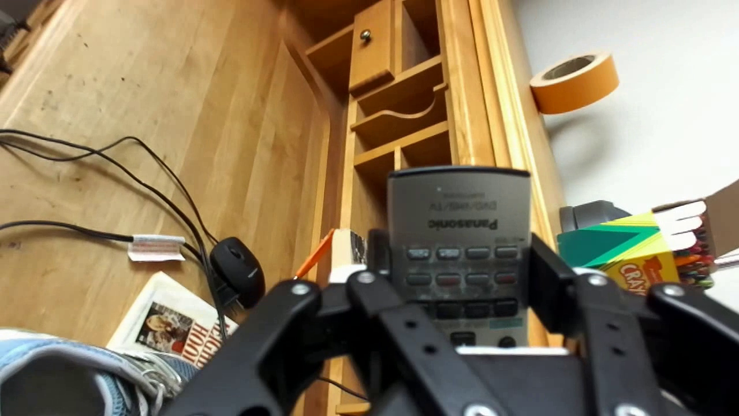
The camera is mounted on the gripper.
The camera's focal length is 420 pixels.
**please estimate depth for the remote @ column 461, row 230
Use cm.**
14.5

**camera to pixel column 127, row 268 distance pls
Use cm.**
47.7

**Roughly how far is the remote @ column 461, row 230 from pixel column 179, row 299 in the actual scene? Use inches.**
17.8

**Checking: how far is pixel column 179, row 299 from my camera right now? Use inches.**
19.7

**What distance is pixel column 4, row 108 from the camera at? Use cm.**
42.0

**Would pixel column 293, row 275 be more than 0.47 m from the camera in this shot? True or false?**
true

